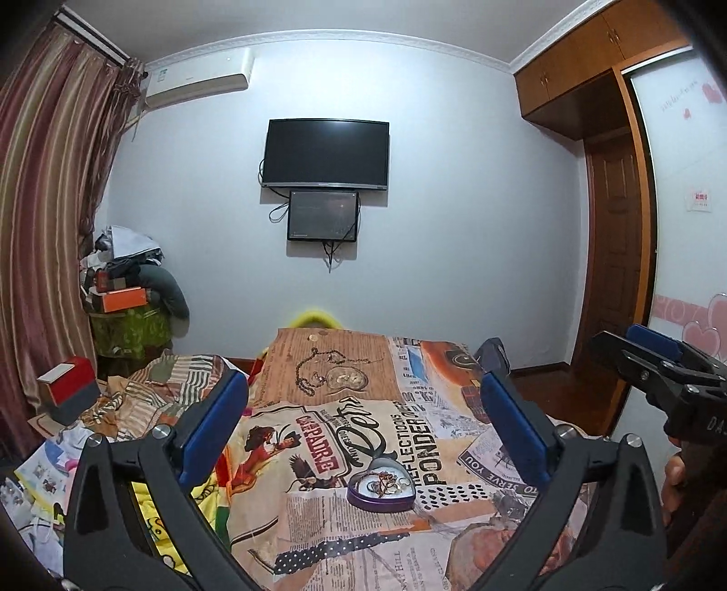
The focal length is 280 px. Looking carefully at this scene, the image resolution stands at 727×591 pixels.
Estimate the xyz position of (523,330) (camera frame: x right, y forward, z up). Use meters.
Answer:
(1.212, 1.876, -0.283)

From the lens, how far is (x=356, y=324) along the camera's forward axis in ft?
5.686

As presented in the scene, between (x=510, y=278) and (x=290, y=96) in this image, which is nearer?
(x=290, y=96)

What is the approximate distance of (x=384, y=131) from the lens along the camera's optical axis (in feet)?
4.849

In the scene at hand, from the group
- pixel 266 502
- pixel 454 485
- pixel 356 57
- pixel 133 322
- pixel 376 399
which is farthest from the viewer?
pixel 356 57

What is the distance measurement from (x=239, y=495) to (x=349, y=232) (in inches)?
54.77

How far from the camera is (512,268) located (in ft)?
5.829

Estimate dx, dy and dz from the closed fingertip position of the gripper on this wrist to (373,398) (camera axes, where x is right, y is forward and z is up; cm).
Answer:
(2.3, 58.9, -25.0)

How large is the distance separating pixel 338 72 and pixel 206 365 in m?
1.901

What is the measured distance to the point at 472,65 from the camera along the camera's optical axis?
1485 mm

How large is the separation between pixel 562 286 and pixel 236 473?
2384 millimetres

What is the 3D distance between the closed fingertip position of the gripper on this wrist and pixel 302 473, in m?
0.385

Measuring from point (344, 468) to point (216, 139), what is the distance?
190.5 centimetres

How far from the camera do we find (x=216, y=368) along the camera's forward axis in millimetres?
1019

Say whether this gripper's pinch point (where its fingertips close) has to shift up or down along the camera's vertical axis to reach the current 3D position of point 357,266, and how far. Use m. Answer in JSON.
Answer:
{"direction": "up", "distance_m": 0.197}

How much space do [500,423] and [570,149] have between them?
2680mm

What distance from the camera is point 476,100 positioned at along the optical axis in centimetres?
154.5

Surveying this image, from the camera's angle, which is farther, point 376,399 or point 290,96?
point 290,96

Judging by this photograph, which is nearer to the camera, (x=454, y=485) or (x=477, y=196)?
(x=454, y=485)

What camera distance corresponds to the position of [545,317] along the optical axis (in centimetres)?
188.2

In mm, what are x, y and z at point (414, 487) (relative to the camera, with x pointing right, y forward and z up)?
(74, 337, -288)

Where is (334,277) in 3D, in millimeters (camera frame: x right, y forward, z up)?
(-185, 1668, 97)

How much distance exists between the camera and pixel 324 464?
405 mm

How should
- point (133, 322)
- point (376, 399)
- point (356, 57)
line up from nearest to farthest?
1. point (376, 399)
2. point (133, 322)
3. point (356, 57)

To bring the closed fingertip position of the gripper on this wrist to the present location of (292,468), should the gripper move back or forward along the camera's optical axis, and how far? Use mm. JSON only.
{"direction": "forward", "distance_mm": 271}

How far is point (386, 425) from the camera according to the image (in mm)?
517

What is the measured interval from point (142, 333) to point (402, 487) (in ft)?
5.210
